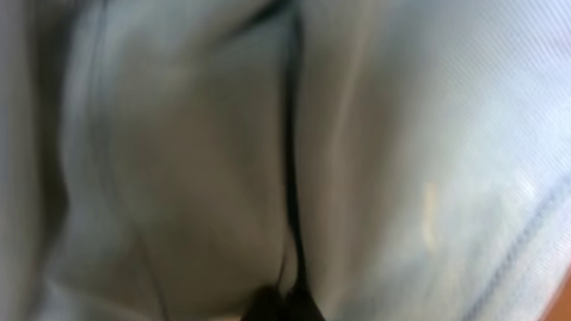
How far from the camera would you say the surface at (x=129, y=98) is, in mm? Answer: Roughly 84 millimetres.
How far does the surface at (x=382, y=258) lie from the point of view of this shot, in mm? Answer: I'd estimate 98 millimetres.
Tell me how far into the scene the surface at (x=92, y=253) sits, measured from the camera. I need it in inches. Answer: Close to 3.6 inches.
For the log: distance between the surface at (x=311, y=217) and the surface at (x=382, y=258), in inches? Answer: Around 0.8 inches.
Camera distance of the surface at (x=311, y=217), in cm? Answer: 9.5 centimetres, roughly.
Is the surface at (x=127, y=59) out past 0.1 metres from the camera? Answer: No
